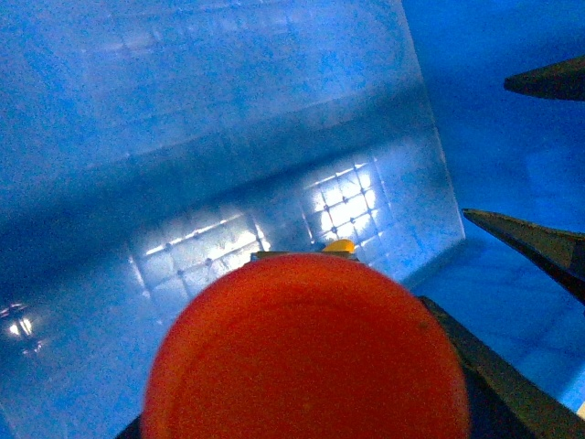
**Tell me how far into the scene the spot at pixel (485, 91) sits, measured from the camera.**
Maybe 32.0 cm.

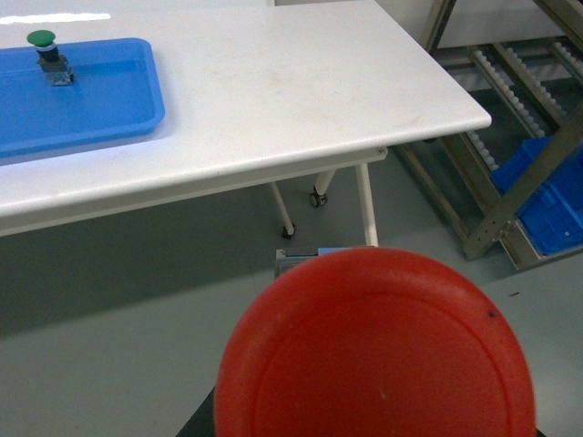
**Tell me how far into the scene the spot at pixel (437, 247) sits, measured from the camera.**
Maybe 136.5 cm.

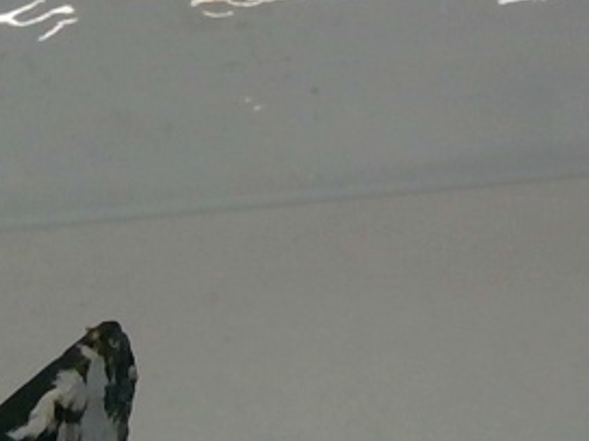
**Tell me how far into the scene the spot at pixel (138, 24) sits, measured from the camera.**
Maybe 56.1 cm.

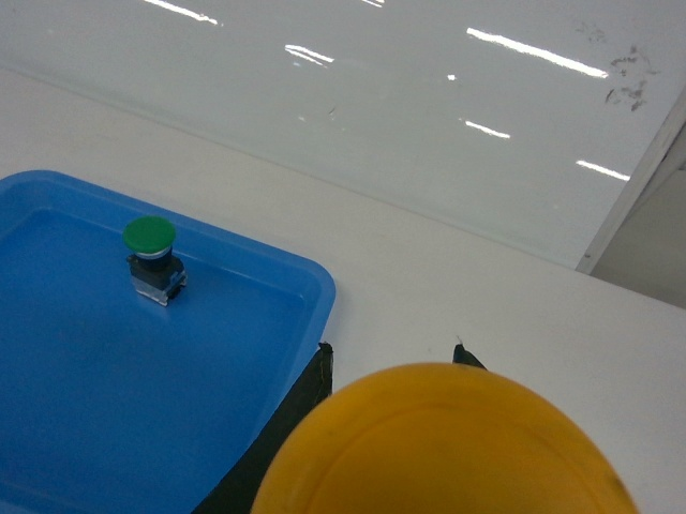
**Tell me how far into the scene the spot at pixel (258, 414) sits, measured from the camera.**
Maybe 33.0 cm.

